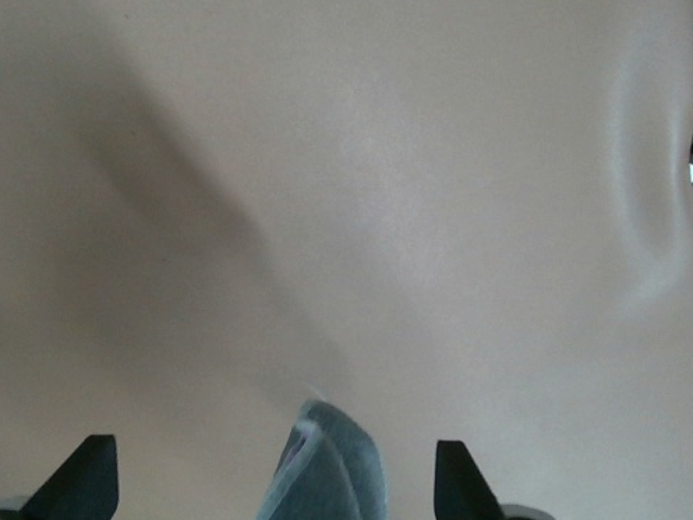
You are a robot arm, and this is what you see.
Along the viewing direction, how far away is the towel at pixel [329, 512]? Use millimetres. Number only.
228
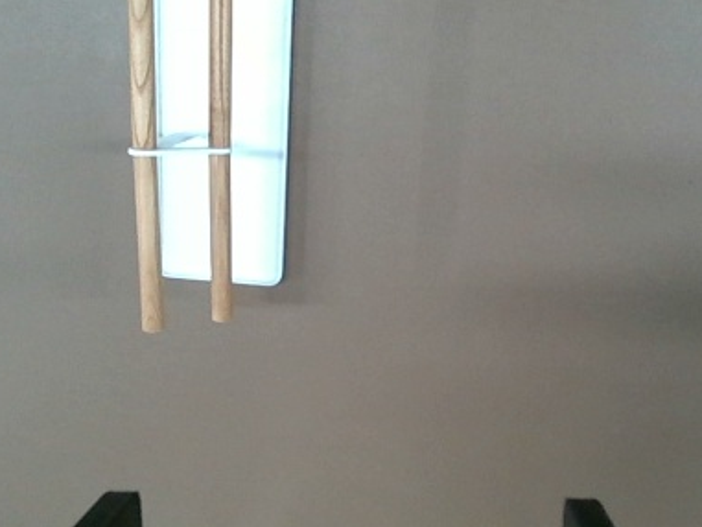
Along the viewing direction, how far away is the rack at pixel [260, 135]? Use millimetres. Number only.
562
